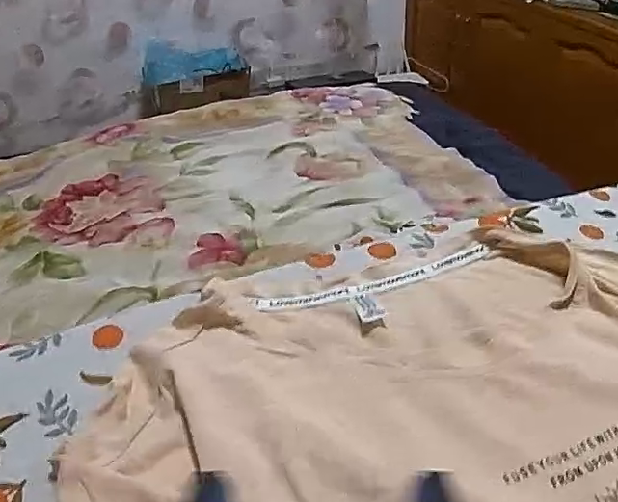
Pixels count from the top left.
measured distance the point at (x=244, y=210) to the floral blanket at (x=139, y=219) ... 18.7 centimetres.
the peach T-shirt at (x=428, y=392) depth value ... 30.9 centimetres.
